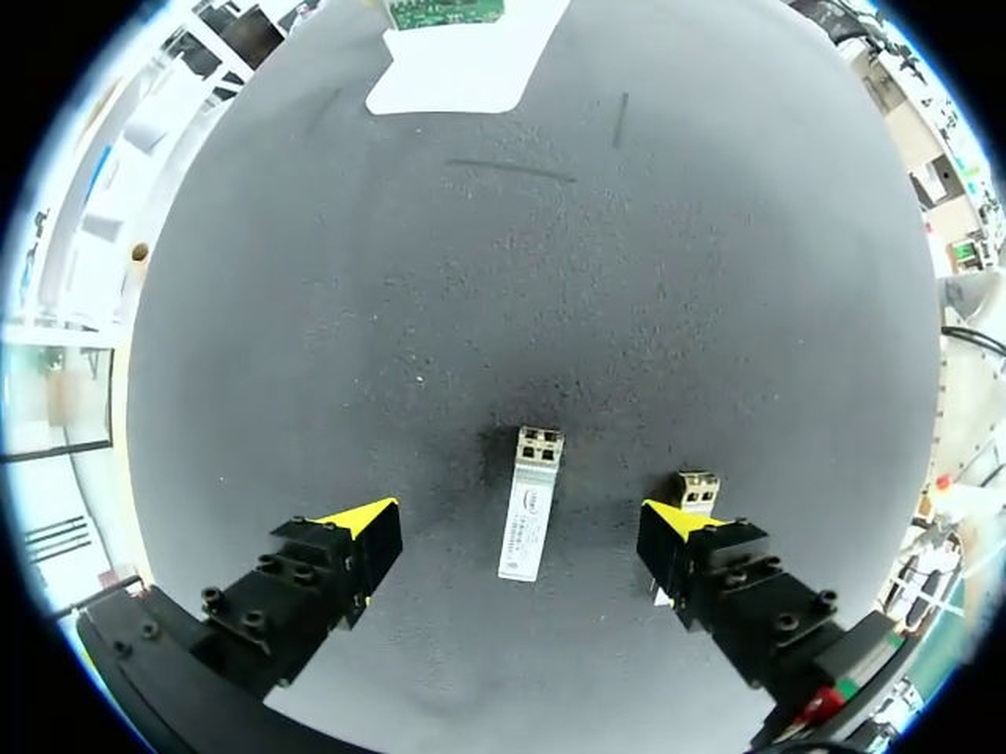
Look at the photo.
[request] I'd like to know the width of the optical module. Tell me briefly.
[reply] 0.5 inches or so.
